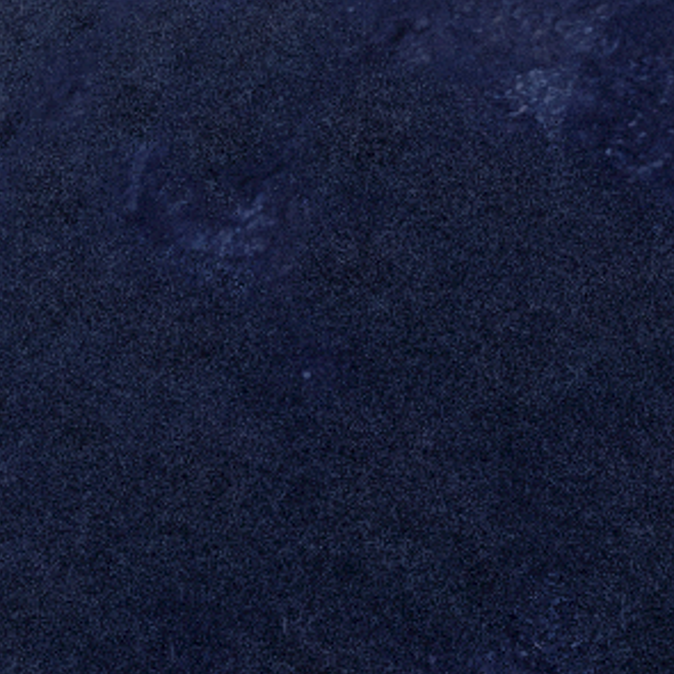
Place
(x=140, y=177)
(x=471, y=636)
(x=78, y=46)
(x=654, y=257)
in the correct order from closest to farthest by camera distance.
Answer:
(x=471, y=636) < (x=654, y=257) < (x=140, y=177) < (x=78, y=46)

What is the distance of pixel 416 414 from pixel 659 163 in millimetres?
2241

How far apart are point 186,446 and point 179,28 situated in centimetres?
401

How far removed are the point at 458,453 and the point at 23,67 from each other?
19.4ft

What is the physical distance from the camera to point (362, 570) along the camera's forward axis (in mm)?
4065

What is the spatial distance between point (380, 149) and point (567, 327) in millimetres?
1900

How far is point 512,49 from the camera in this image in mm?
5550

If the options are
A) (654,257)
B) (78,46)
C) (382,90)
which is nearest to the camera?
(654,257)

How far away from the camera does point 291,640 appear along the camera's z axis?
4196mm

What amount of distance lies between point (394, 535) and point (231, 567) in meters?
0.90

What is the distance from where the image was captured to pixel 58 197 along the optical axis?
19.6 feet

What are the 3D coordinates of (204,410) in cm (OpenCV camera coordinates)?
(-84, 44, 460)

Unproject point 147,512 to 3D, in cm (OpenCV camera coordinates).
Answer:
(-117, 104, 449)

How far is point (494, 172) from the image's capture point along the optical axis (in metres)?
4.85

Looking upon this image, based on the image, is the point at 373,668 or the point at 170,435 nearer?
the point at 373,668

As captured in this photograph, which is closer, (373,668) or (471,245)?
(373,668)

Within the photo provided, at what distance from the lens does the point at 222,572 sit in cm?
424

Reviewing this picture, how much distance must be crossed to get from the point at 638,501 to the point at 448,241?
1.78 metres

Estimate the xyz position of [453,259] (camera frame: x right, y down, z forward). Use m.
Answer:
(0.65, -0.49, 4.54)

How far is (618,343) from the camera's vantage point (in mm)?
4223

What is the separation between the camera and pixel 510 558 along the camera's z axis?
13.2ft

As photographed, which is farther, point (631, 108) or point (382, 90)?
point (382, 90)

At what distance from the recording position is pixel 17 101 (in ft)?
21.7
